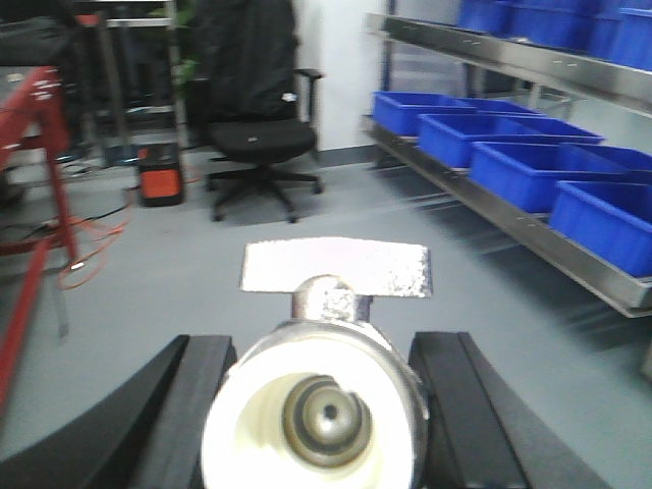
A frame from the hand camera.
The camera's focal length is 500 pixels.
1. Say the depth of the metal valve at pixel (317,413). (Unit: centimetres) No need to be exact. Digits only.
10
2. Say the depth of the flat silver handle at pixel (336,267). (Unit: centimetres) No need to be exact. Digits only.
13
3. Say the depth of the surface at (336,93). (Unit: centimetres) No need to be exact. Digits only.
291
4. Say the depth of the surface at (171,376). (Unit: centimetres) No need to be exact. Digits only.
10
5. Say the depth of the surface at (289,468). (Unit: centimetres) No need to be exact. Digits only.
9
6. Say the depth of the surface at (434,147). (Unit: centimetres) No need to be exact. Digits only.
231
